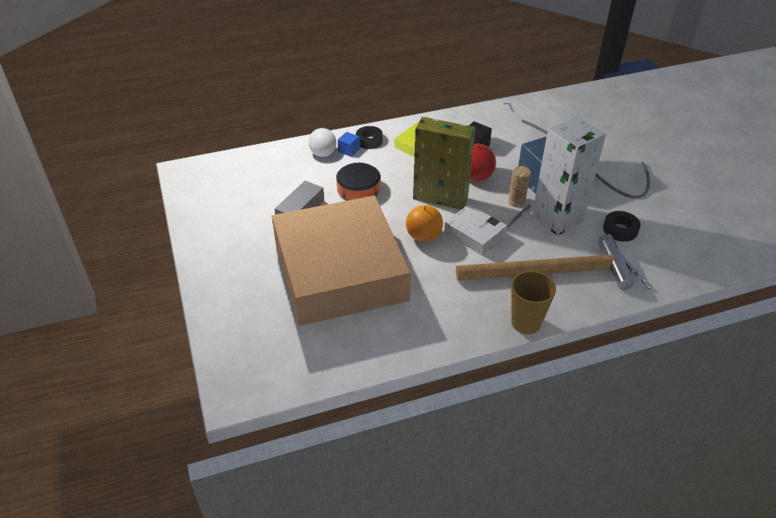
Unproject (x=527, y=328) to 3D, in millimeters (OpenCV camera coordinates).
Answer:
(218, 108, 1136)

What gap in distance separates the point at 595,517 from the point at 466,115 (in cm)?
85.2

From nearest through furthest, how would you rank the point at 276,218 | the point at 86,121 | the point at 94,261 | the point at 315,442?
the point at 315,442, the point at 276,218, the point at 94,261, the point at 86,121

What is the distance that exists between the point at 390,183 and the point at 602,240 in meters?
0.414

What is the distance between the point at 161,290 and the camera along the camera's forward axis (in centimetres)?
233.7

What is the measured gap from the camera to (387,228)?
48.28 inches

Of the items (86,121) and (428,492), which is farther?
(86,121)

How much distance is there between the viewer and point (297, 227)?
1228 mm

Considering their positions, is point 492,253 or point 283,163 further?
point 283,163

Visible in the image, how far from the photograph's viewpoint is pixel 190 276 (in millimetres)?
1237

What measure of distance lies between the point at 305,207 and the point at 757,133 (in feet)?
3.193

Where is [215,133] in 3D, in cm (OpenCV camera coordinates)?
(-70.1, -50.7, 295.5)

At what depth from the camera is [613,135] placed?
1.536 meters

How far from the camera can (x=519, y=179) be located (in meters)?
1.323

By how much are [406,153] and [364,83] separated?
1.840 m

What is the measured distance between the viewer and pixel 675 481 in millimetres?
1211

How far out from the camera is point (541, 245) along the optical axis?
1294 millimetres

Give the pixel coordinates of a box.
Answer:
[475, 229]
